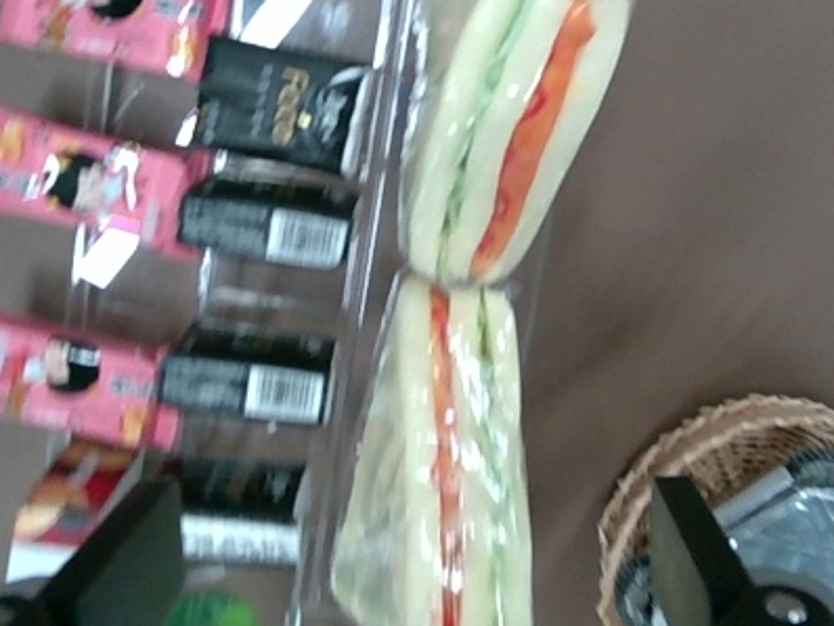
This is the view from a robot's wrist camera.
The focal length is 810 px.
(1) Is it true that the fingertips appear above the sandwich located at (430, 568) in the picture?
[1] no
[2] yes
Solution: [2]
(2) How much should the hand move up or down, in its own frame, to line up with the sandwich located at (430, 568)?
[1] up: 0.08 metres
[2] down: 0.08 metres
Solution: [2]
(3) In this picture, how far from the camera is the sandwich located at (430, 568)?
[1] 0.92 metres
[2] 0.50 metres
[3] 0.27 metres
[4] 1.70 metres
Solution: [3]
